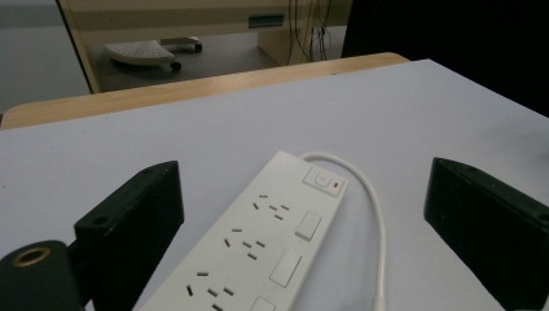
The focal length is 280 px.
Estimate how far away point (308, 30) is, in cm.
168.5
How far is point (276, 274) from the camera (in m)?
0.209
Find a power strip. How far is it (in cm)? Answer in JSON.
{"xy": [241, 274], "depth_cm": 20.7}
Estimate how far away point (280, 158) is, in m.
0.307
